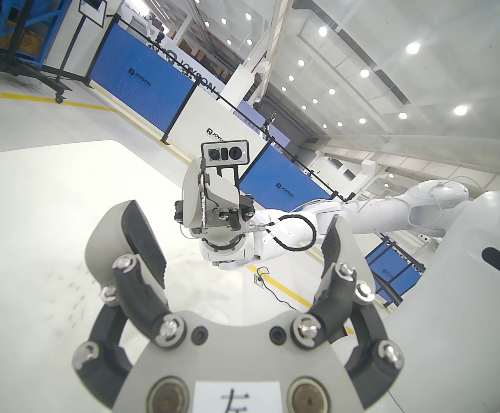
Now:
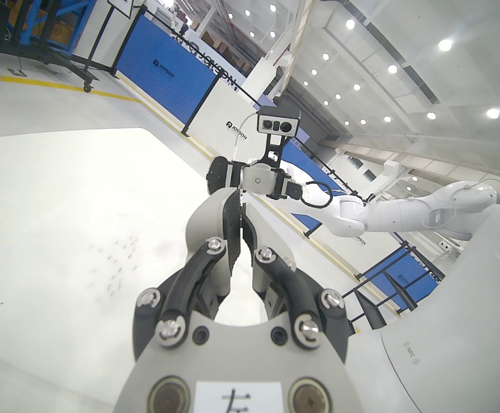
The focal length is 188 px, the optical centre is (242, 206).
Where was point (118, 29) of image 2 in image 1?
[91, 39]
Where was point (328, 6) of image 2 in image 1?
[301, 14]
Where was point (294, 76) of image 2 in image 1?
[272, 82]
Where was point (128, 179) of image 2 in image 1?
[95, 196]
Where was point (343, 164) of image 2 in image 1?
[324, 165]
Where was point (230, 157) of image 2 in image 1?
hidden
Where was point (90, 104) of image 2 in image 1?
[62, 115]
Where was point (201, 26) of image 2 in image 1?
[178, 34]
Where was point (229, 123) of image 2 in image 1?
[209, 130]
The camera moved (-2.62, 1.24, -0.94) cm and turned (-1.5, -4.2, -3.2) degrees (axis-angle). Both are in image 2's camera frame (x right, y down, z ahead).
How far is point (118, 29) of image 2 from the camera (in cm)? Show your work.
Match in image 1: (91, 39)
Lens distortion: too large to triangulate
Depth ≈ 242.3 cm
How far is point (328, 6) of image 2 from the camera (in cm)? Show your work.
Match in image 1: (301, 14)
Lens distortion: too large to triangulate
Depth ≈ 344.4 cm
